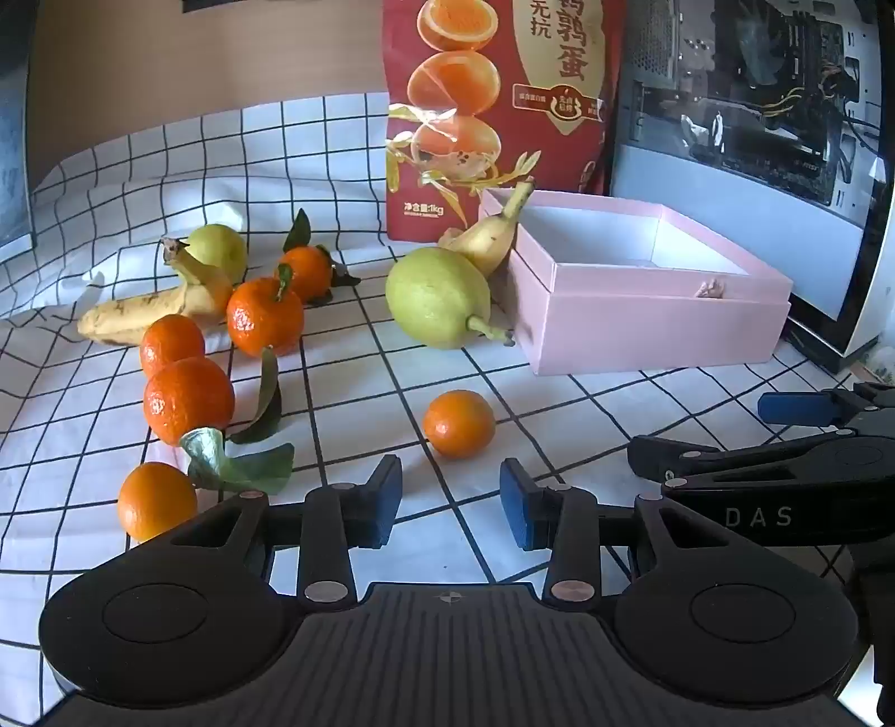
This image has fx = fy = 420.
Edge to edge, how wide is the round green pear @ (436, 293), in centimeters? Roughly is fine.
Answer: Around 5 cm, I'd say.
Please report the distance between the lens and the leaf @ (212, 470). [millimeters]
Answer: Approximately 153 mm.
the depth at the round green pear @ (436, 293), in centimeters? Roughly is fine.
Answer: Estimated at 22 cm.
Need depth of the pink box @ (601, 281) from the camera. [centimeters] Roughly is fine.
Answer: Around 20 cm.
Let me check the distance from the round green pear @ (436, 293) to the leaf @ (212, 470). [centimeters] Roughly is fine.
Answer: Approximately 14 cm.
